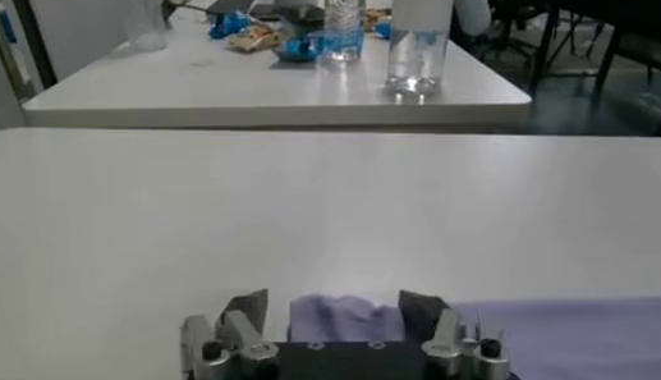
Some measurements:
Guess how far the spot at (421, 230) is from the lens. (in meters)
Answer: 0.281 m.
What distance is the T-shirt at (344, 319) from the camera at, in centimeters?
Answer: 24.3 cm.
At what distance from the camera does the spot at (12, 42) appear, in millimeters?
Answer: 491 mm.
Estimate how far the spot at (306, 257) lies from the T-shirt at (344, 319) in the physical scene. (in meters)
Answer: 0.043 m.
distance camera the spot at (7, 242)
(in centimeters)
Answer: 26.1 cm.
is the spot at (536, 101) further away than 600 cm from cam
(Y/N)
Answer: N.
